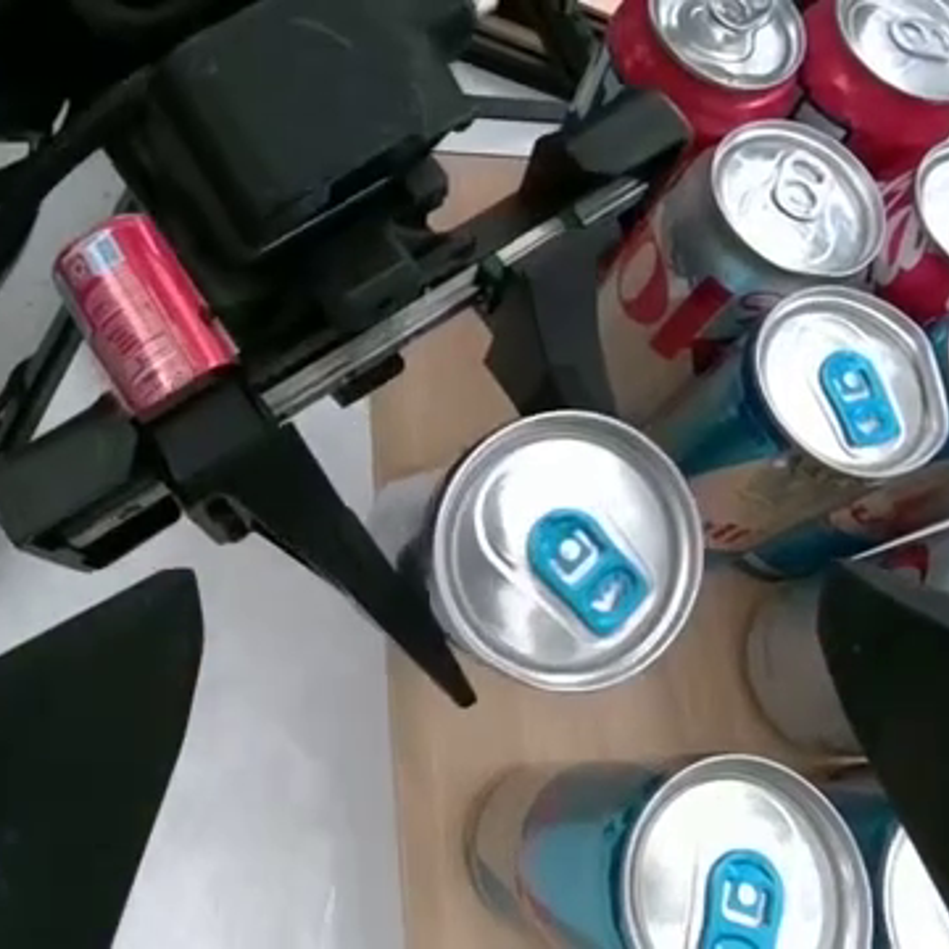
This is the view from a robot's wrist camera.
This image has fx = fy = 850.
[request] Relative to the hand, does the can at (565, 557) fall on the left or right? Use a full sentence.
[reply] In this image, the can at (565, 557) sits on the gripper's right.
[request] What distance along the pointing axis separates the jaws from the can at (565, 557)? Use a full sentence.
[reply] The forward offset of the can at (565, 557) from the gripper's fingertips along the tool axis is 5 cm.
